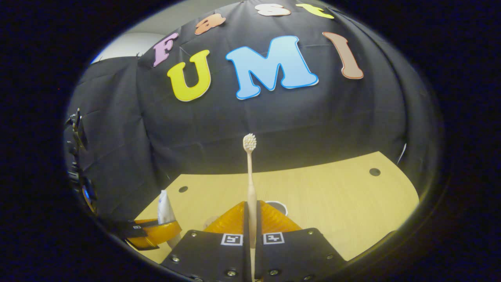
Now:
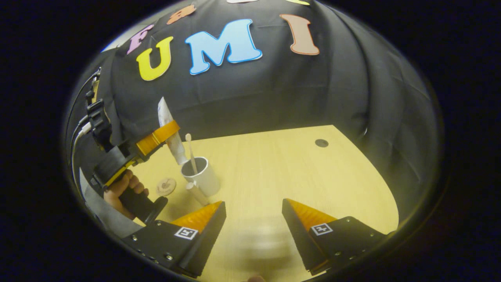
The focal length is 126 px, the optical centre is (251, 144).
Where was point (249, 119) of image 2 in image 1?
[305, 151]
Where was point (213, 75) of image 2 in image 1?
[265, 102]
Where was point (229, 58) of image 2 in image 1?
[283, 83]
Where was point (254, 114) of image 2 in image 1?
[311, 146]
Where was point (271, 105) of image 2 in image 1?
[328, 136]
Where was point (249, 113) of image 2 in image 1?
[306, 145]
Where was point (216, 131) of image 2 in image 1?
[268, 164]
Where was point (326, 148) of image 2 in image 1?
[379, 177]
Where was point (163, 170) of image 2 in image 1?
[209, 207]
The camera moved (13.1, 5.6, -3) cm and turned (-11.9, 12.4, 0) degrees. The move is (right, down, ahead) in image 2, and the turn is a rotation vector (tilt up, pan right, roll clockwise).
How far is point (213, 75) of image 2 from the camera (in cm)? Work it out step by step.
In image 1: (265, 102)
Lens distortion: too large to triangulate
Depth ~ 47.1 cm
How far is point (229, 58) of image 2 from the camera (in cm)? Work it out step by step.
In image 1: (283, 83)
Lens distortion: too large to triangulate
Depth ~ 41.8 cm
